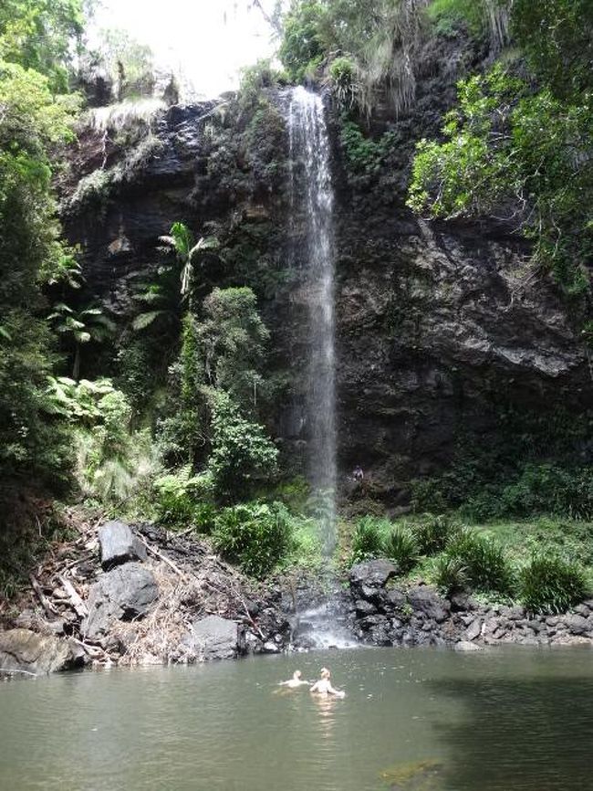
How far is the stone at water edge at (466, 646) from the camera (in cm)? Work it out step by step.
Edges: (454, 646), (481, 647)
Real size: about 39.1 cm
Size in the image = sqrt((481 - 454)^2 + (647 - 646)^2) = 27 px
Focal length: about 660 px
Depth = focal length * real size / size in the image = 660 * 39.1 / 27 = 955.8 cm
